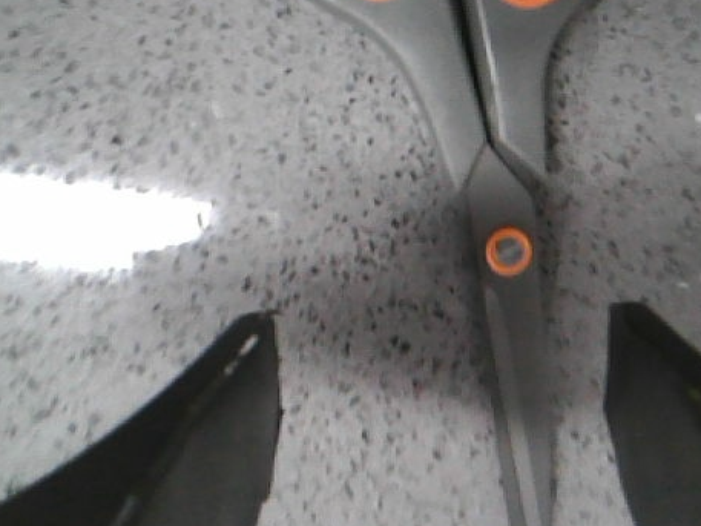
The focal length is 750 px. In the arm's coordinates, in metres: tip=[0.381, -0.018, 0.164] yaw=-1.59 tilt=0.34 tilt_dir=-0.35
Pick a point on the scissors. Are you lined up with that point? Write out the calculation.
Scissors: pixel (493, 29)
Spot straight below the gripper: (415, 282)
Offset right in the image ~ 0.019 m
Offset up in the image ~ 0.058 m
Image right, in the arm's axes = (cos(yaw), sin(yaw)) = (cos(-1.59), sin(-1.59)) = (-0.019, -1.000)
Image up, in the arm's axes = (-sin(yaw), cos(yaw)) = (1.000, -0.019)
Move = offset right * image right + offset up * image up = 0.019 * (-0.019, -1.000) + 0.058 * (1.000, -0.019) = (0.058, -0.020) m
Goal = tip + move = (0.381, -0.018) + (0.058, -0.020) = (0.439, -0.038) m
Length of the move = sqrt(0.058**2 + (-0.020)**2) = 0.061 m
Lined up (within 0.02 m)? 0.061 >= 0.02, so no
